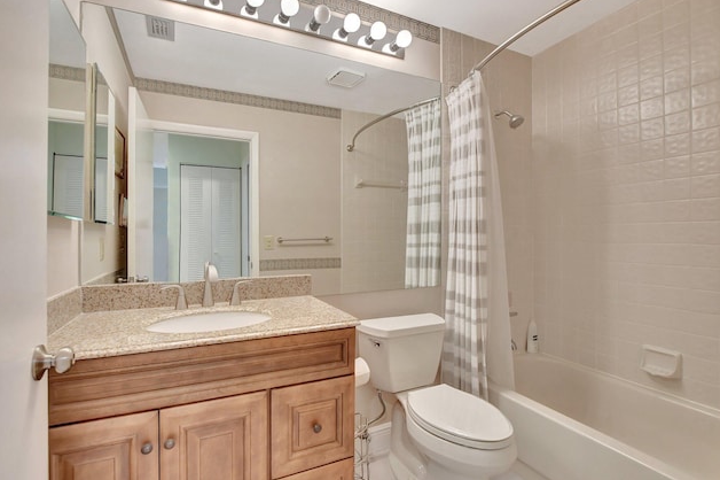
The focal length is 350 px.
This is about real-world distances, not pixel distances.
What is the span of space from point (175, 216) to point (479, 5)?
1.92 m

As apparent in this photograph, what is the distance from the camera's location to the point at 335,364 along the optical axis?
1.21m

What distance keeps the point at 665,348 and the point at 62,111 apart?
2757 millimetres

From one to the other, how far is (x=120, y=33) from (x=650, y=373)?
297cm

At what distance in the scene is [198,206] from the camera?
1.52 metres

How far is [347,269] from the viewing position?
187 centimetres

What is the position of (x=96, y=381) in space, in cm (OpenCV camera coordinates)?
(-68, 37, 91)

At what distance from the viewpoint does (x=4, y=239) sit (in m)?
0.55

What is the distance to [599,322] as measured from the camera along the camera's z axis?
6.88 ft

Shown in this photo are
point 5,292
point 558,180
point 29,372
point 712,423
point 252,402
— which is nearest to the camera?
point 5,292

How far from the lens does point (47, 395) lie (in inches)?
32.3

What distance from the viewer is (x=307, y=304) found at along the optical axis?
1.51 meters

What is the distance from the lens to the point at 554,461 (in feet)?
5.05

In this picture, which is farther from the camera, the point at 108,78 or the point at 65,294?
the point at 108,78

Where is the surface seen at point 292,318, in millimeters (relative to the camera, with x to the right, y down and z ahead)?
(-242, 283, 1265)

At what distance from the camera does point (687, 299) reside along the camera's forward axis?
1715mm

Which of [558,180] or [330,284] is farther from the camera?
[558,180]

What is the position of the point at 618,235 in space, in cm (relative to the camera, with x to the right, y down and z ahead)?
(148, -2, 200)

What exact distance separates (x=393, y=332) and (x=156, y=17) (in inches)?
66.7

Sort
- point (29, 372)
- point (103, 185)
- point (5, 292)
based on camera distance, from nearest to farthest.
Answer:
point (5, 292), point (29, 372), point (103, 185)

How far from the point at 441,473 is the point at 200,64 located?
6.64ft

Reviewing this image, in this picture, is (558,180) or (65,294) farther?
(558,180)

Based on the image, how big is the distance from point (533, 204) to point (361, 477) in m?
2.03
